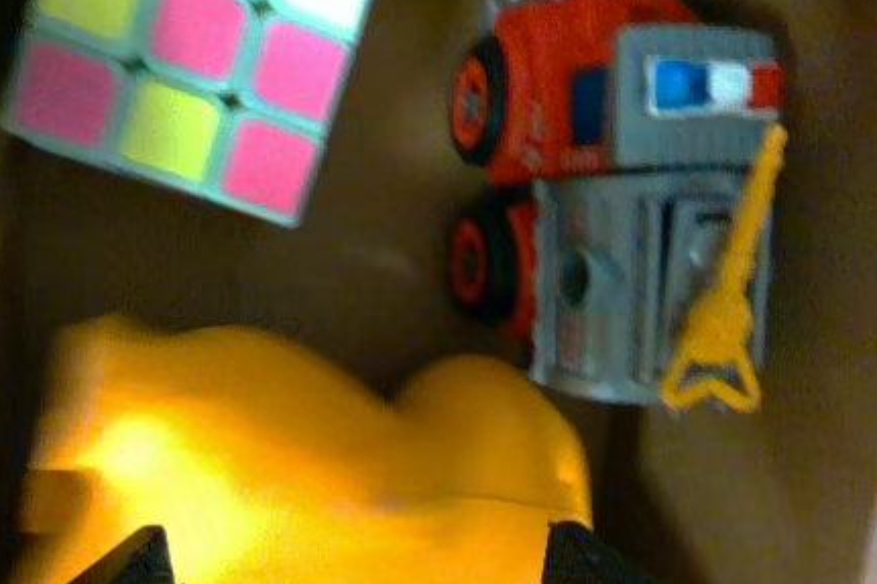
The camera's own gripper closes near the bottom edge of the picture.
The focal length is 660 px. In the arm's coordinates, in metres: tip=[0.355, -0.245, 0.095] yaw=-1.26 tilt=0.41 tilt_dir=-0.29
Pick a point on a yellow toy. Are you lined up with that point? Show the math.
Yellow toy: at (338, 499)
Going straight down, the gripper lands at: (317, 473)
Gap right in the image ≈ 0.004 m
Gap up in the image ≈ -0.005 m
Image right, in the arm's axes = (cos(yaw), sin(yaw)) = (cos(-1.26), sin(-1.26)) = (0.306, -0.952)
Image up, in the arm's axes = (-sin(yaw), cos(yaw)) = (0.952, 0.306)
Move = gap right × image right + gap up × image up = 0.004 × (0.306, -0.952) + (-0.005) × (0.952, 0.306) = (-0.004, -0.005) m
Target = tip + move = (0.355, -0.245) + (-0.004, -0.005) = (0.351, -0.250) m
Distance to move = √((-0.004)² + (-0.005)²) = 0.006 m
Lined up (within 0.02 m)? 0.006 < 0.02, so yes
